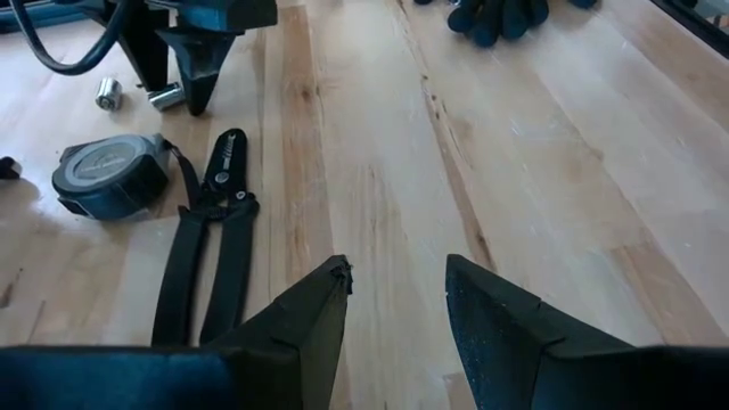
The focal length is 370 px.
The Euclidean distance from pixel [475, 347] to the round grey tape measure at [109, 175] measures 238 mm.
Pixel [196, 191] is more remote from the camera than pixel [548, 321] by 179 mm.
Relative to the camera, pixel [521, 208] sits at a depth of 221 mm.
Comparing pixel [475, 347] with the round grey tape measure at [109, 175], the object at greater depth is the round grey tape measure at [109, 175].
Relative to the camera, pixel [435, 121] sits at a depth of 272 mm.
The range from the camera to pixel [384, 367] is 177 mm.
